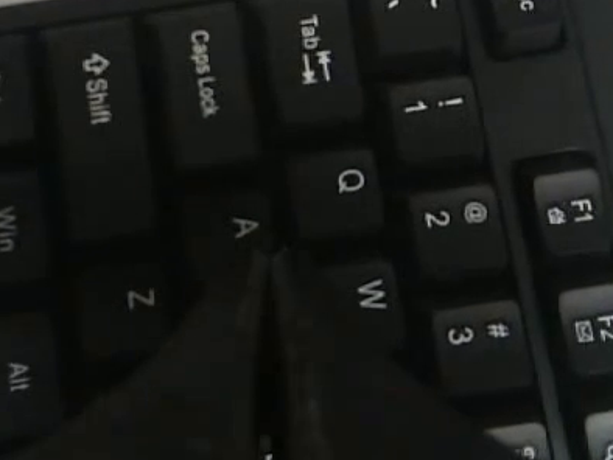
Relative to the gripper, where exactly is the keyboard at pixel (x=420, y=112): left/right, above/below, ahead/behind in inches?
Right: 1.0 in, up: 1.2 in and forward: 0.9 in

